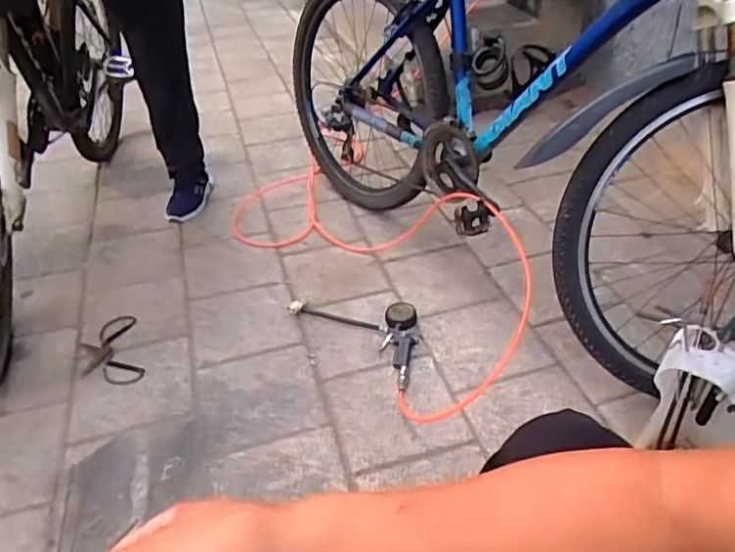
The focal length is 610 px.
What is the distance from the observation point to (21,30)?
4.463 feet

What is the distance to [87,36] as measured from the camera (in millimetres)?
1826

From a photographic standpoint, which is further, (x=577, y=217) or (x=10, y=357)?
(x=10, y=357)

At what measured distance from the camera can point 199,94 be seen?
2.279 metres

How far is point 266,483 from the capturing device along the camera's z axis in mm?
1100

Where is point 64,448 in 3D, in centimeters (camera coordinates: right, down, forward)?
(-56.7, 32.3, 117.8)

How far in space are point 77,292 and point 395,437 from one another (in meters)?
0.883

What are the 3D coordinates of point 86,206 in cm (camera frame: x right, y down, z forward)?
(-86.1, -21.5, 192.9)

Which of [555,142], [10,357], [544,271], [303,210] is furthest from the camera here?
[303,210]

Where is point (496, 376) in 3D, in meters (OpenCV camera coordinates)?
(0.267, 0.207, 1.258)

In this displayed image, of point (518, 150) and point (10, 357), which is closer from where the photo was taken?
point (10, 357)

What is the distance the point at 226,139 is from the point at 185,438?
1244 mm

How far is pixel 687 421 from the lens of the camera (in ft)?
3.405

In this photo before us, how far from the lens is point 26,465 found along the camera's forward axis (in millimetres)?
1147

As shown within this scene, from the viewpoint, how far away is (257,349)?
4.454 feet

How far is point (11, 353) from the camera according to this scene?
4.510ft

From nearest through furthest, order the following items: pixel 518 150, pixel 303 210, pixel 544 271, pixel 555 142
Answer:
pixel 555 142 → pixel 544 271 → pixel 303 210 → pixel 518 150

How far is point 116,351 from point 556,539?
1206mm

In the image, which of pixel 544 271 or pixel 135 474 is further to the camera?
pixel 544 271

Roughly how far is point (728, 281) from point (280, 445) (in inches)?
34.32

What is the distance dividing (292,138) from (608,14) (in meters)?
1.255

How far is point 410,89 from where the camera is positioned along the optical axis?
1548 mm

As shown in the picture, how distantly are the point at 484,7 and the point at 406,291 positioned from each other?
119.9 centimetres
